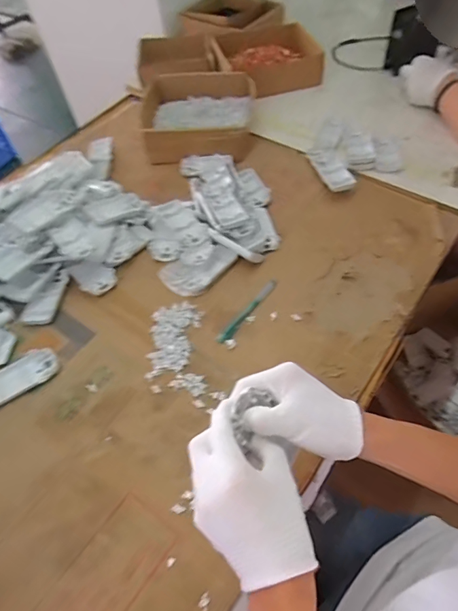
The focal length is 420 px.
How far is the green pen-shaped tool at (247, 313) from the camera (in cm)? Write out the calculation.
Edge pixels: (273, 280), (220, 343)
True size across the view ~ 12.1 cm
Size in the image = sqrt((273 - 220)**2 + (343 - 280)**2) = 82 px
Depth = focal length * true size / size in the image = 420 * 12.1 / 82 = 62.0 cm
